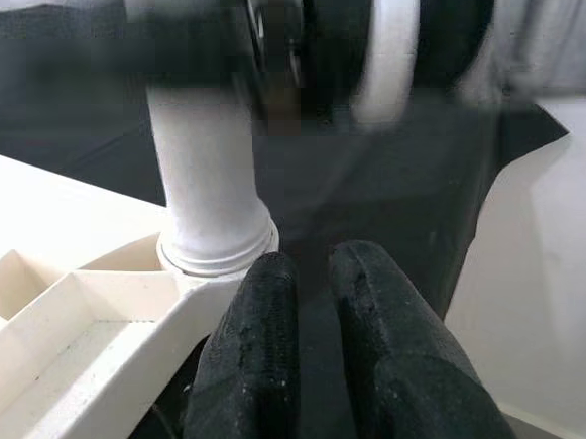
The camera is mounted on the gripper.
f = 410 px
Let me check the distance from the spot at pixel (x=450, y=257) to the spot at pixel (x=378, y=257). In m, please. 0.226 m
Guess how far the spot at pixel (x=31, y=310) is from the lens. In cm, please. 19.4 cm
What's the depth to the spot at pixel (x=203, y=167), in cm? 16.2 cm
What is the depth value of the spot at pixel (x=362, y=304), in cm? 7.3 cm
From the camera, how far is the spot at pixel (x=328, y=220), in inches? 10.8 in
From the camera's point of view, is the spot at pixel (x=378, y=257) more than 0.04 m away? yes
